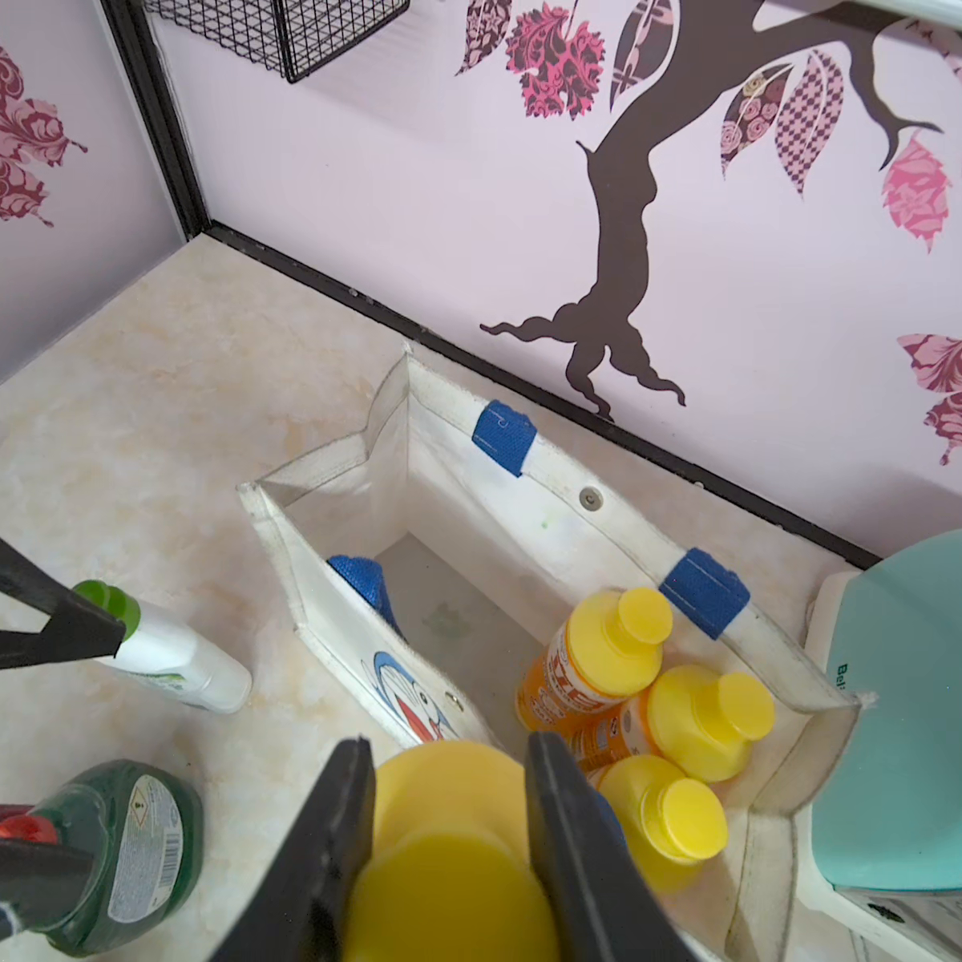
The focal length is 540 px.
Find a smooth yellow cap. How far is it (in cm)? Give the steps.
Location: (682, 810)
Edges: (645, 834), (722, 808)
Apparent span = sqrt((722 - 645)^2 + (834 - 808)^2) = 81 px
Physical span: about 3.5 cm
Distance from the camera = focal length * physical span / apparent span = 540 * 3.5 / 81 = 23.3 cm
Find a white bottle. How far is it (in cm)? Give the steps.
Location: (169, 656)
Edges: (141, 682), (173, 615)
Apparent span = sqrt((173 - 141)^2 + (682 - 615)^2) = 74 px
Physical span: about 4.6 cm
Distance from the camera = focal length * physical span / apparent span = 540 * 4.6 / 74 = 33.6 cm
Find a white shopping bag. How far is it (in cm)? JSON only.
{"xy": [495, 532], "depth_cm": 41.5}
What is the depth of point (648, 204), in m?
0.487
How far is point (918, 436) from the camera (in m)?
0.513
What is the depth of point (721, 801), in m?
0.280
